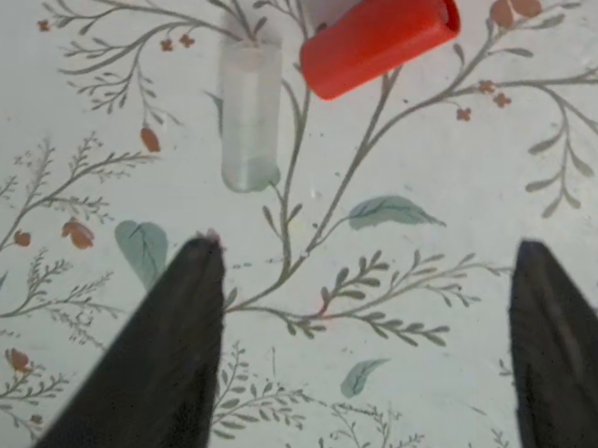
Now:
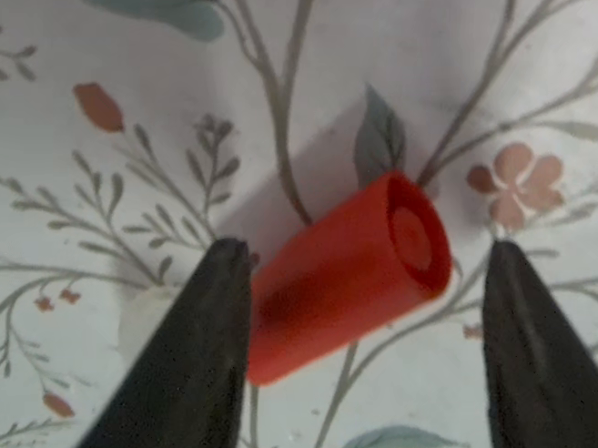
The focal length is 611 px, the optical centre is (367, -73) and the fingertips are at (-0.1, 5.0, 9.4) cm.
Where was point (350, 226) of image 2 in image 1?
[395, 0]
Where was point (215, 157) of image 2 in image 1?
out of view
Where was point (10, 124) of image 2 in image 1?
out of view
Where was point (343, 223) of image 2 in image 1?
out of view
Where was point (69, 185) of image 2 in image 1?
out of view
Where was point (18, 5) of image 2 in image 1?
out of view
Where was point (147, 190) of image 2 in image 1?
out of view
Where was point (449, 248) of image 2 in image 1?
[459, 31]
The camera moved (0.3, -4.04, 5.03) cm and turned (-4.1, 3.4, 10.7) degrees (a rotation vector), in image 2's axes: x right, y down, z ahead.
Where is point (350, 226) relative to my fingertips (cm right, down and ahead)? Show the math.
Match in image 1: (395, 0)
Lens distortion: small
With the camera's turn undone = (395, 0) rotated by (4.1, -3.4, -10.7) degrees = (368, -47)
Disparity in y = -47 − 226 = -273 px
Pixels from centre = -47 − (-73) = 26 px
Depth = (focal length × move down − pixels from centre × move ahead) / disparity = (611 × (-4.04) − 26 × 5.03) / (-273) = (-2468.44 − 130.78) / (-273) = -2599.22 / (-273) = 9.5 cm
Right of the camera ≈ -0.3 cm
Down from the camera ≈ 4.4 cm
Offset = (right, down, depth) − fingertips = (-0.3, 4.4, 9.5) − (-0.1, 5.0, 9.4) = (-0.2, -0.6, 0.1) cm
Between the fingers? yes
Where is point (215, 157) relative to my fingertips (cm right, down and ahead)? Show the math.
Match in image 1: out of view, so can't triangulate
Depth by eye ≈ 10.2 cm
Right of the camera ≈ -2.5 cm
Down from the camera ≈ 3.6 cm
Offset = (right, down, depth) − fingertips = (-2.5, 3.6, 10.2) − (-0.1, 5.0, 9.4) = (-2.4, -1.4, 0.8) cm
Between the fingers? maybe
